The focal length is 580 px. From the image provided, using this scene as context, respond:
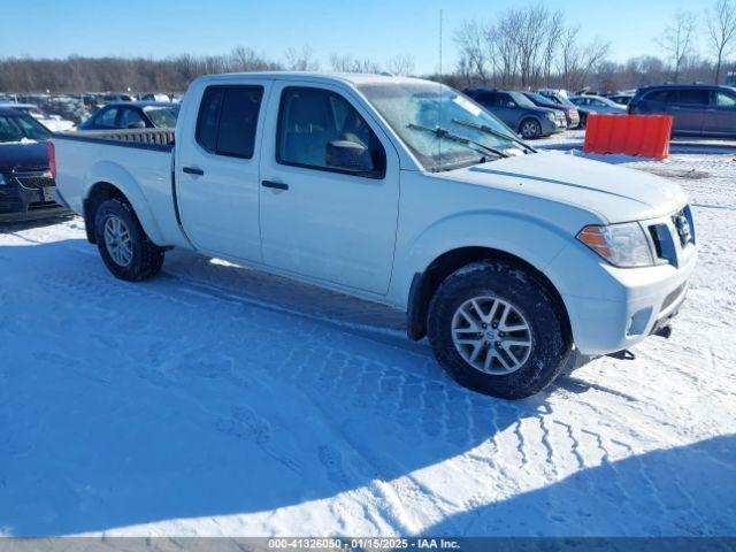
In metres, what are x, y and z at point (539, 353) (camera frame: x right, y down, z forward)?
(1.00, 0.45, 3.38)

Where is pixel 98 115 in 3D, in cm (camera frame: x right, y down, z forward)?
(-535, -318, 1151)

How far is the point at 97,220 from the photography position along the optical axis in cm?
586

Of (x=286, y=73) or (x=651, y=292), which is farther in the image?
(x=286, y=73)

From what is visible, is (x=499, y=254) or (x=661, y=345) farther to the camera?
(x=661, y=345)

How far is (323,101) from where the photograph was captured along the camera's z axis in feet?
13.7

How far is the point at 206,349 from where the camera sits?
4.27 m

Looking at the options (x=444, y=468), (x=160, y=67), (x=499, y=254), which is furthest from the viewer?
(x=160, y=67)

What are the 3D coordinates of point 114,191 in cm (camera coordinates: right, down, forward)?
(-257, -86, 589)

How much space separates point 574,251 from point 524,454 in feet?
3.70

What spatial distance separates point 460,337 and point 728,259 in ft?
13.9

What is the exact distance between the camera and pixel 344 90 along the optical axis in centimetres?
404

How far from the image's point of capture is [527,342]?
3449 mm

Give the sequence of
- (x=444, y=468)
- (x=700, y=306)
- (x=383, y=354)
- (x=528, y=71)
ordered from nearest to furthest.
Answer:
(x=444, y=468)
(x=383, y=354)
(x=700, y=306)
(x=528, y=71)

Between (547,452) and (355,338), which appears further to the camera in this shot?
(355,338)

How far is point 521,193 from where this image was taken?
3.36 metres

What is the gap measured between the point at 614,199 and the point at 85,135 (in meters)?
5.29

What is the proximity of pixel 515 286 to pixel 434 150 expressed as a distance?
116 centimetres

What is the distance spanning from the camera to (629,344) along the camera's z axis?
10.7ft

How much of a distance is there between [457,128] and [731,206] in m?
6.72

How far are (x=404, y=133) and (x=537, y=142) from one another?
55.6 ft

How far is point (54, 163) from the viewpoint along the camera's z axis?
252 inches

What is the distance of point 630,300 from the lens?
10.2 ft
